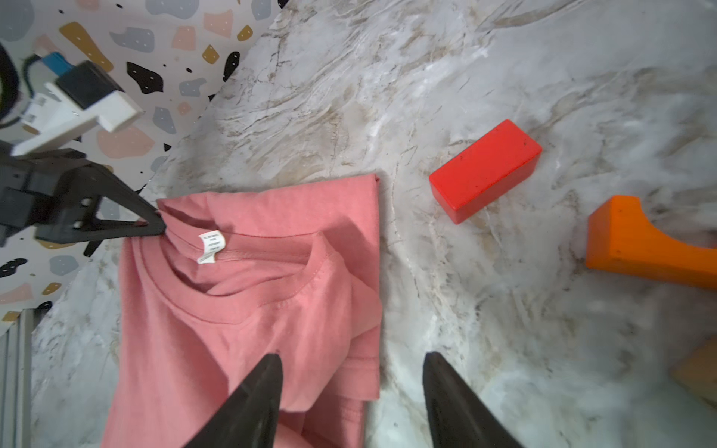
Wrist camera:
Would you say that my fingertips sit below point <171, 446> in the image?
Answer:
No.
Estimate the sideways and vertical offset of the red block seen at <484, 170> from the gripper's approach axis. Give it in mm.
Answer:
Move 77 millimetres to the right and 47 millimetres up.
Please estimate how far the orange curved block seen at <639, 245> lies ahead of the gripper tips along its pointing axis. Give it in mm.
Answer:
The orange curved block seen at <639, 245>: 36 millimetres.
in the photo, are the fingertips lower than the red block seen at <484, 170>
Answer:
Yes.
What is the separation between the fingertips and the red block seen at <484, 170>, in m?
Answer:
My estimate: 0.124 metres.
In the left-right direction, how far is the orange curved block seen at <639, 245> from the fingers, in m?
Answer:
0.130 metres to the right, roughly.
